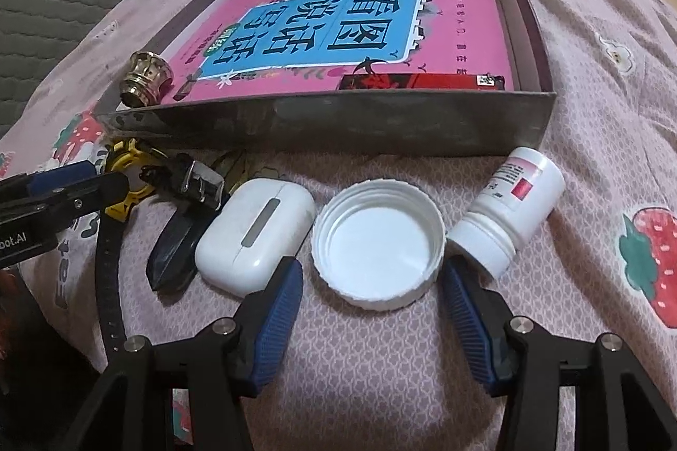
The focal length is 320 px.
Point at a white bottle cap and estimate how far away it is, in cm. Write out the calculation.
Position in the image: (377, 244)
Edge pixels: (315, 221), (439, 265)
Span in the image = √((439 - 315)² + (265 - 221)²) = 132 px
Real span ≈ 4.9 cm
Distance from the camera = focal length · real span / span in the image = 320 · 4.9 / 132 = 11.9 cm
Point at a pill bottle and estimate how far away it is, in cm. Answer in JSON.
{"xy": [509, 210], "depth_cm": 10.2}
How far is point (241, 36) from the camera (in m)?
0.236
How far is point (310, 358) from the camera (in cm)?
10.4
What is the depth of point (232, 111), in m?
0.140
